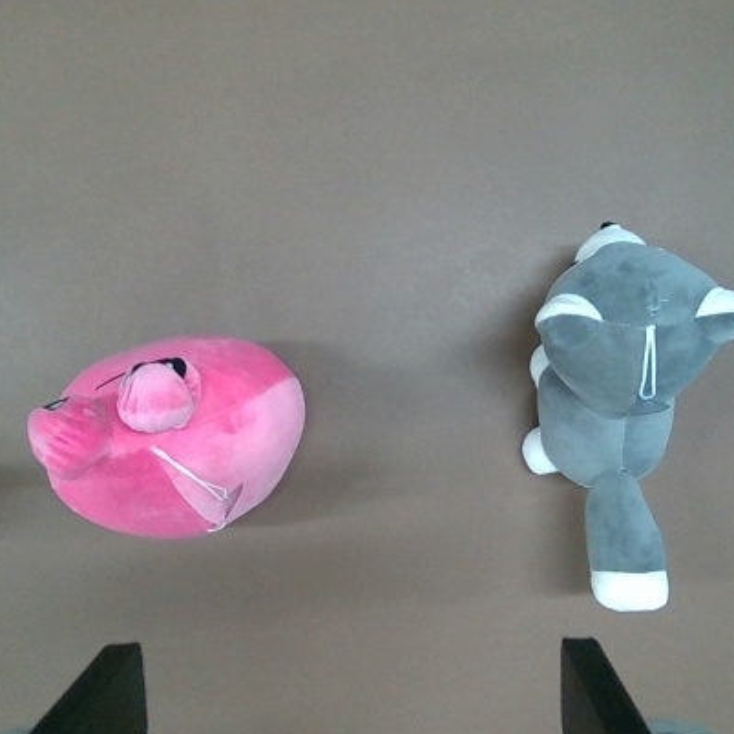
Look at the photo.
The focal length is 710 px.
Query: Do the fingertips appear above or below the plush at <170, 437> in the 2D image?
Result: below
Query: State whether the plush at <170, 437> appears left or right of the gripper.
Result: left
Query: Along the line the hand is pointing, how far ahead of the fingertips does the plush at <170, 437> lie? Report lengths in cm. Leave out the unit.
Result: 28.6
